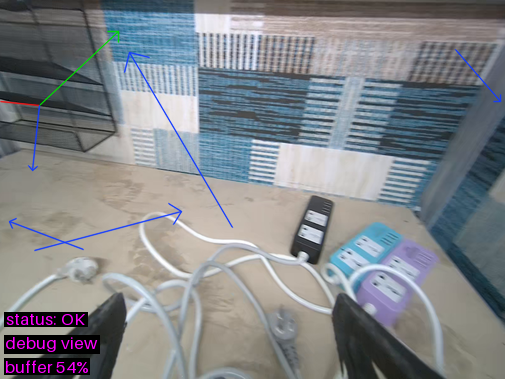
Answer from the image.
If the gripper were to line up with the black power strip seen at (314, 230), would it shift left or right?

Right.

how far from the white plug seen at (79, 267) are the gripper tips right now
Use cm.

30.7 centimeters.

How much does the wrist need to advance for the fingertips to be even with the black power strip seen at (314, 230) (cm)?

24.8 centimeters.

